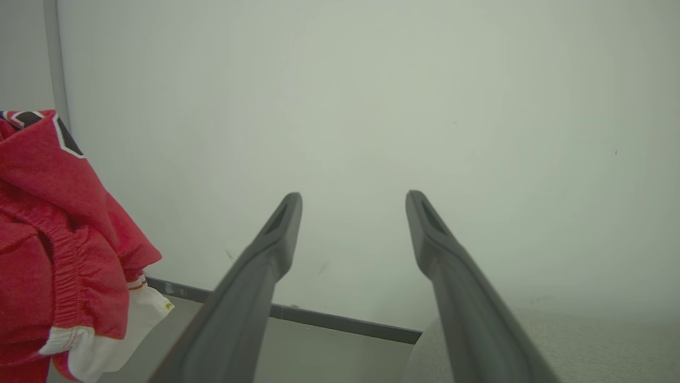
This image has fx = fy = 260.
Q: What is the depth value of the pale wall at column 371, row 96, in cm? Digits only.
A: 56.1
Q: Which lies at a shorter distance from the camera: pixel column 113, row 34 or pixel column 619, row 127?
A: pixel column 619, row 127
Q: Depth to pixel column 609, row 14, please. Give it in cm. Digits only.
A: 44.8
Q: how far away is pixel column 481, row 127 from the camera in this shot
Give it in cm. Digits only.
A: 54.5
